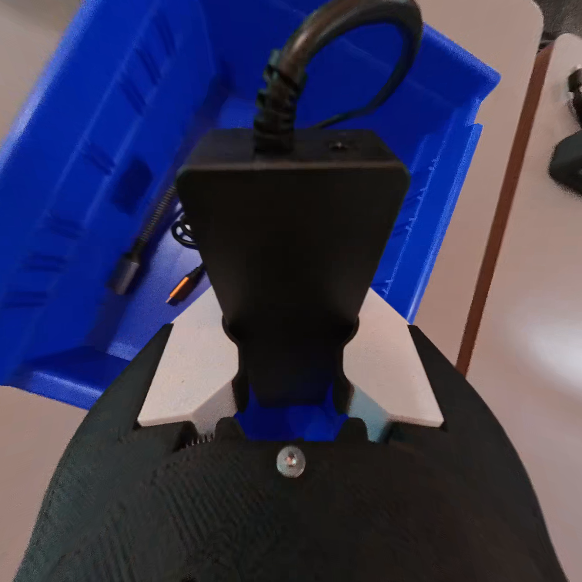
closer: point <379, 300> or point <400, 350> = Point <400, 350>.
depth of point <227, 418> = 6.0 cm.
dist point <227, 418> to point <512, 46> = 46.3 cm.
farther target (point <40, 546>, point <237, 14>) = Point <237, 14>.
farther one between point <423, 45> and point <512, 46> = Point <512, 46>.
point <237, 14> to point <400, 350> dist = 24.1 cm.
